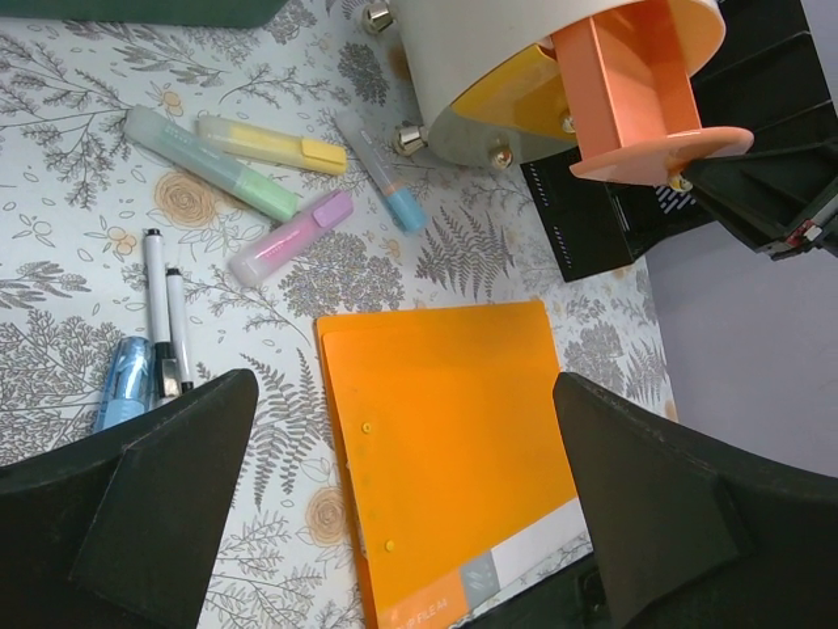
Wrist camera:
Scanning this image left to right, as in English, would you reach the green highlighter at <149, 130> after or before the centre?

Before

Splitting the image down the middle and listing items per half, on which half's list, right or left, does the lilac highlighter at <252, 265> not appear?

Right

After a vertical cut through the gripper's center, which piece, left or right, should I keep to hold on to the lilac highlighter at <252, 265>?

Left

